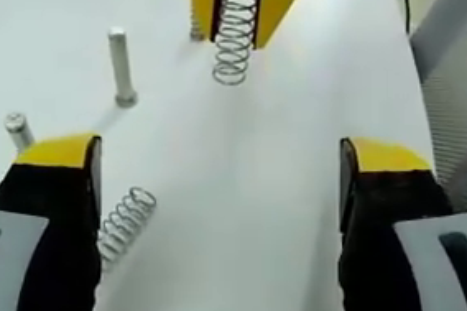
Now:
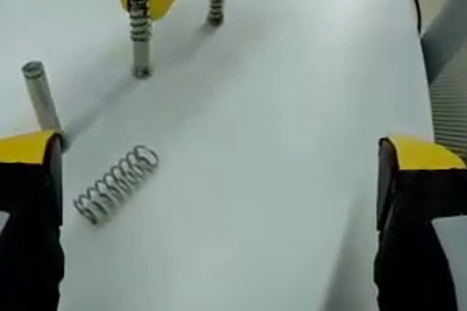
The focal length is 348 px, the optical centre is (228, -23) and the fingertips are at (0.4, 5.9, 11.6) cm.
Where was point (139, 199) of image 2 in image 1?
[138, 246]
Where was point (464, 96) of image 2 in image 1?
[459, 104]
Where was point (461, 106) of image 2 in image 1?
[456, 115]
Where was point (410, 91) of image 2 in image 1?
[404, 102]
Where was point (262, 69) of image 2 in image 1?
[252, 88]
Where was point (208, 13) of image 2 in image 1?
[189, 29]
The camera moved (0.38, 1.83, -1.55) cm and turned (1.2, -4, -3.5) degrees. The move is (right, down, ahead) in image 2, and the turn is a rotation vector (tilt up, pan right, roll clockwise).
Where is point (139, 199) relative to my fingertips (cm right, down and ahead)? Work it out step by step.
In image 1: (138, 246)
Lens distortion: too large to triangulate
Depth ≈ 14.5 cm
Right of the camera ≈ -4.5 cm
Down from the camera ≈ 11.1 cm
Offset = (right, down, depth) - fingertips = (-4.5, 11.1, 14.5) - (0.4, 5.9, 11.6) = (-4.9, 5.2, 2.9) cm
Between the fingers? no
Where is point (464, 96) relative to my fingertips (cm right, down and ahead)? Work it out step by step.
In image 1: (459, 104)
Lens distortion: too large to triangulate
Depth ≈ 21.6 cm
Right of the camera ≈ 18.6 cm
Down from the camera ≈ 9.4 cm
Offset = (right, down, depth) - fingertips = (18.6, 9.4, 21.6) - (0.4, 5.9, 11.6) = (18.2, 3.5, 10.0) cm
Between the fingers? no
